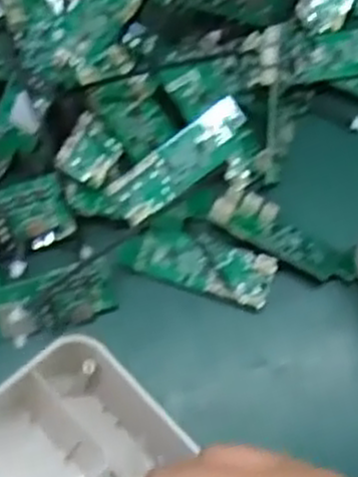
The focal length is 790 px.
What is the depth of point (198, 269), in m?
0.354
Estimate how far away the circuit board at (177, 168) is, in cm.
36.2
